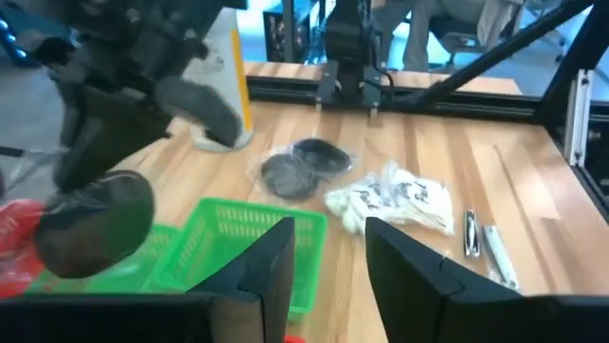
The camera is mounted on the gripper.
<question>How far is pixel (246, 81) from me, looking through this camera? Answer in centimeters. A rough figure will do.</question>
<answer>Approximately 67 cm.</answer>
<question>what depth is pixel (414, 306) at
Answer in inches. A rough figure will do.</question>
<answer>Approximately 3 in.</answer>
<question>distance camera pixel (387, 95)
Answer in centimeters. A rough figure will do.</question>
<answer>Approximately 60 cm.</answer>
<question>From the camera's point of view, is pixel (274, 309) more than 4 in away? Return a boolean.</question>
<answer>False</answer>
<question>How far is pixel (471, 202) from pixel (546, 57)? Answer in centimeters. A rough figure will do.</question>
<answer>Approximately 312 cm.</answer>
